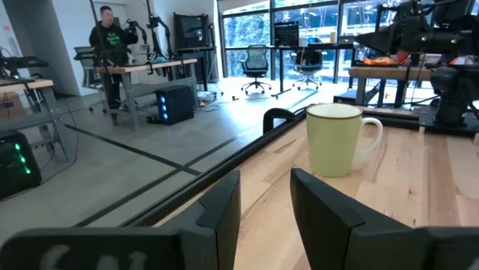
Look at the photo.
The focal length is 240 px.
Does moving the green mug @ (334, 120) to the image centre require increasing its x-coordinate?
=> no
Which direction in the camera image, right or left, would you advise sending the gripper so it ends up farther from the green mug @ (334, 120)?
=> left
Shifting the gripper to the camera's right: is that moving closer to the handle @ (368, 120)?
=> yes
